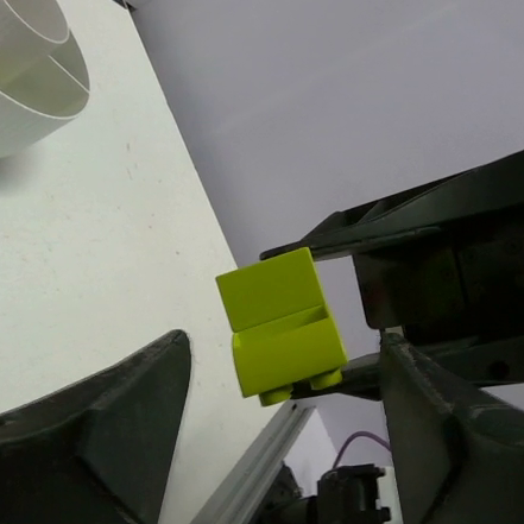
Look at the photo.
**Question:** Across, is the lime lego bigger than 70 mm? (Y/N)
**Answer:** N

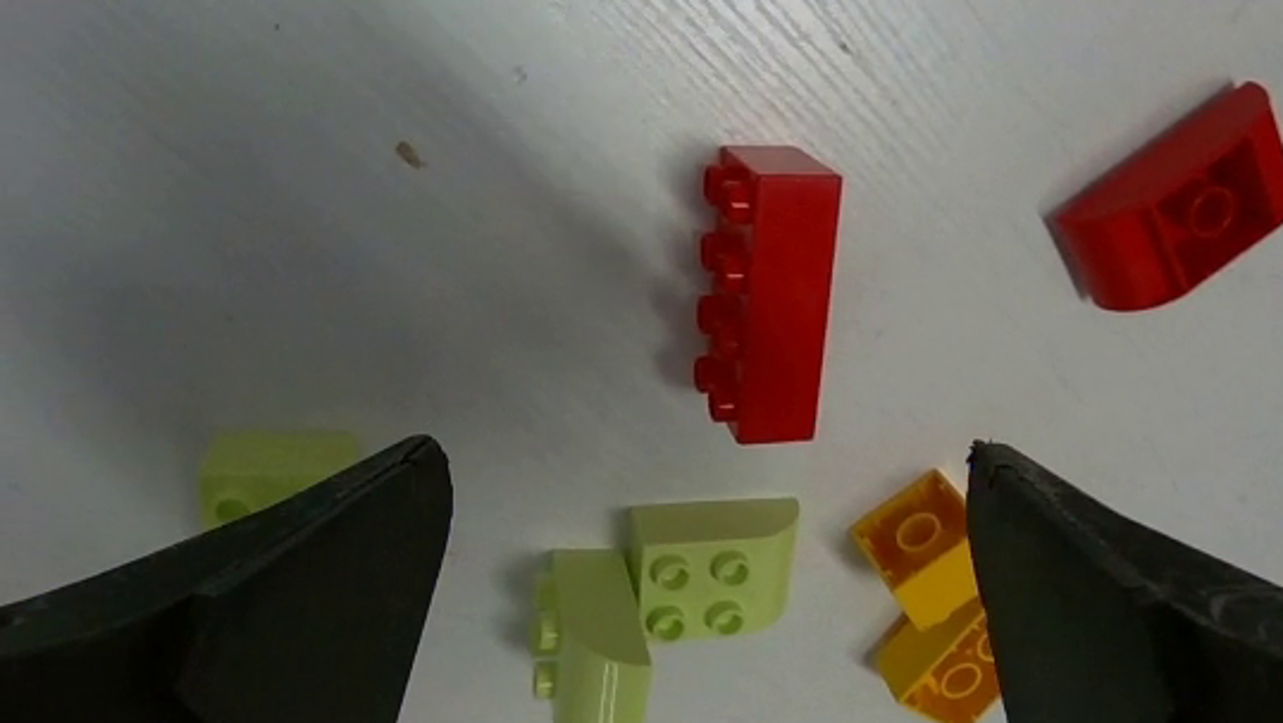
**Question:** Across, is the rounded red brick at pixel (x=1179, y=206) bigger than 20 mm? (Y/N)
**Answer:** Y

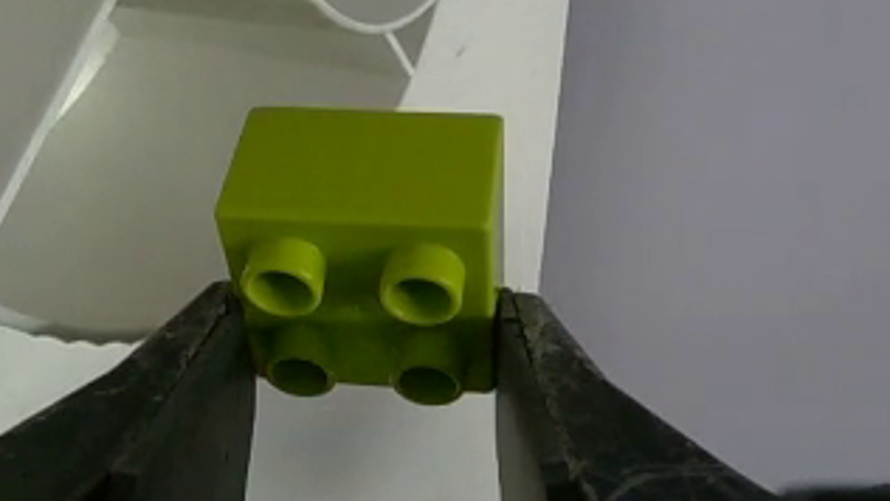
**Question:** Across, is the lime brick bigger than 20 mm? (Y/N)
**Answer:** Y

